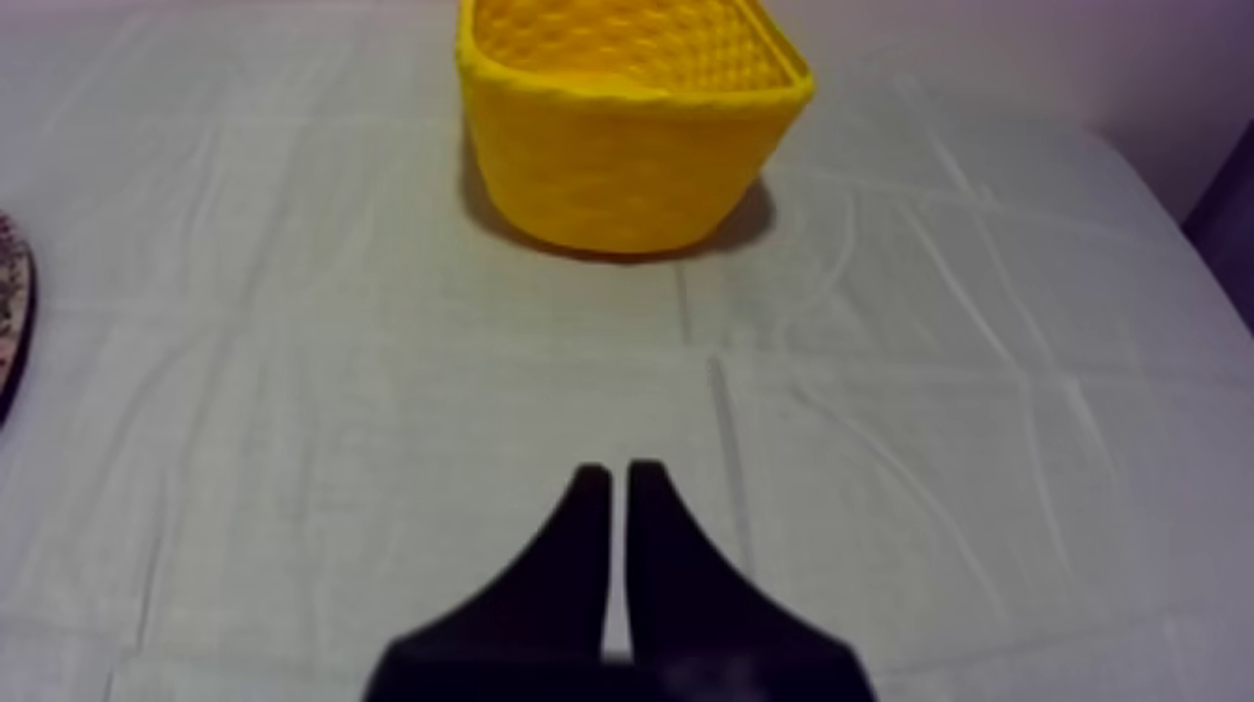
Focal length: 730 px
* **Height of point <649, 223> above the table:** 0.028 meters
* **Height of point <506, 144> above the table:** 0.064 meters
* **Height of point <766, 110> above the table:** 0.098 meters
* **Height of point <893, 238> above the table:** 0.000 meters
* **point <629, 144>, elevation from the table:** 0.078 meters
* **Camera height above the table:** 0.253 meters
